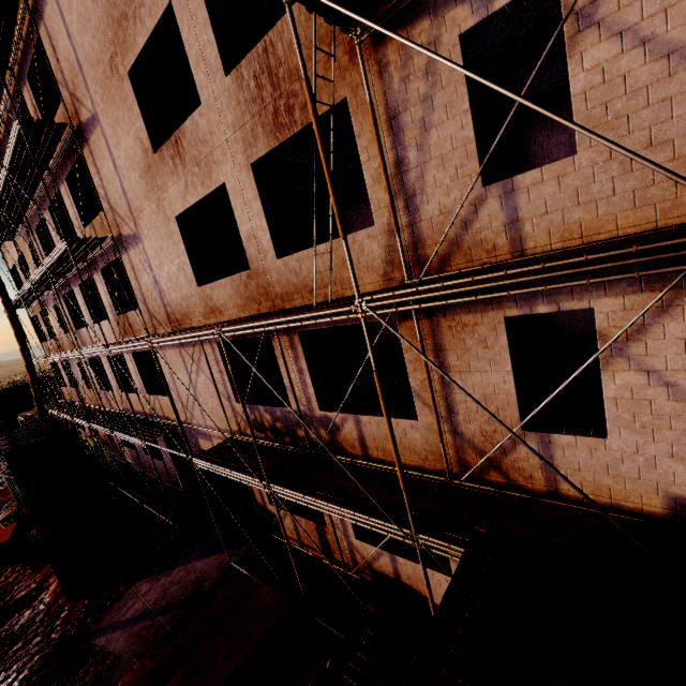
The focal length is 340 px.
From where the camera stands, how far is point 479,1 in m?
4.46

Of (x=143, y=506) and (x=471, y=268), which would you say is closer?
(x=471, y=268)

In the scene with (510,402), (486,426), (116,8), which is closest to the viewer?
(510,402)

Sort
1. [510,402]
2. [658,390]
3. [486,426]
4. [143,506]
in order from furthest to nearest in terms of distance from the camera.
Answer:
[143,506] → [486,426] → [510,402] → [658,390]

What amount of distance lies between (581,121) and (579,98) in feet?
0.87

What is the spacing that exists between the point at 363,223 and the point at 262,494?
1209 centimetres

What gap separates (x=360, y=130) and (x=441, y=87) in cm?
148

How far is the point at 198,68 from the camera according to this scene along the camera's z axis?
7.94 m

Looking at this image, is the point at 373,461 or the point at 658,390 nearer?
the point at 658,390

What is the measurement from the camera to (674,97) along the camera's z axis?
12.1 feet

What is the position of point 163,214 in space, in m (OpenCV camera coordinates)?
(-5.68, -4.05, 10.85)

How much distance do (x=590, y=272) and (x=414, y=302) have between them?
2.55 metres

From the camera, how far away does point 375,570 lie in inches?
380

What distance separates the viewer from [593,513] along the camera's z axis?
532 cm

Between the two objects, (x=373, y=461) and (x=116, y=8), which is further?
(x=116, y=8)

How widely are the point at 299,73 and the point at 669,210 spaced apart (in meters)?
6.25

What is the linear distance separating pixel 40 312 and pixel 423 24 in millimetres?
32457

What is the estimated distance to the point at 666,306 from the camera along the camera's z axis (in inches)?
167

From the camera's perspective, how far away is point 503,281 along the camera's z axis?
3684 mm

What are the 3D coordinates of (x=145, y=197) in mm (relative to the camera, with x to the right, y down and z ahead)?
(-6468, -4750, 11219)

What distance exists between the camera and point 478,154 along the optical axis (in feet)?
16.5

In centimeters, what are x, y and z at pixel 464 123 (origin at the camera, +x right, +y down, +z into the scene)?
(177, -319, 499)

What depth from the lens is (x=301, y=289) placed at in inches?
318
